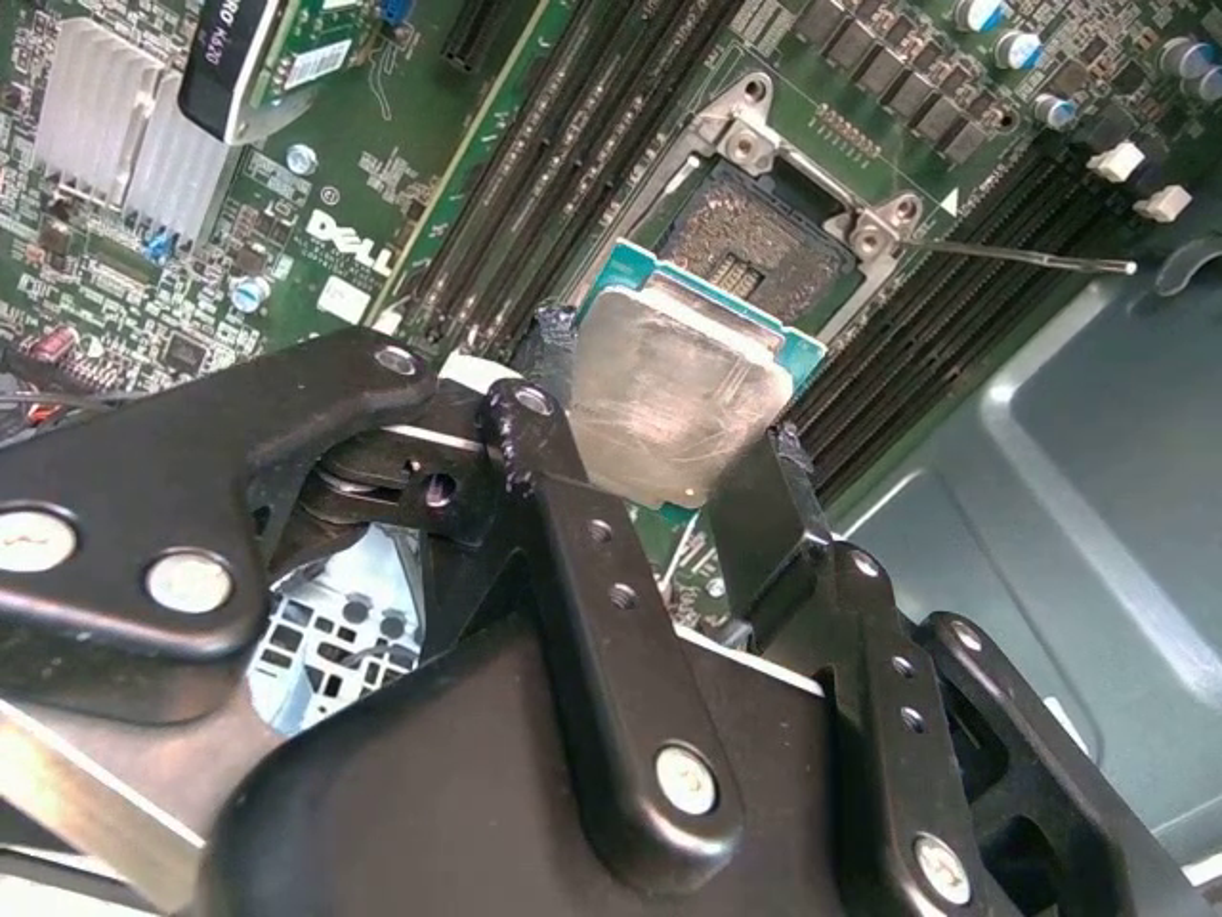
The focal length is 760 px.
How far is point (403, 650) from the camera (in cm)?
31.7
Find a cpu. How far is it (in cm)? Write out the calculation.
Pixel: (669, 392)
Edge pixels: (575, 340), (753, 436)
Apparent size = √((753 - 575)² + (436 - 340)²) = 202 px
Real size ≈ 4.0 cm
Depth = focal length × real size / apparent size = 760 × 4.0 / 202 = 15.0 cm
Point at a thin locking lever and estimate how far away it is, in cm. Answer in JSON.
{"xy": [1012, 255], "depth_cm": 21.7}
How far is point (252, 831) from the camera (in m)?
0.050
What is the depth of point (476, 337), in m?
0.232
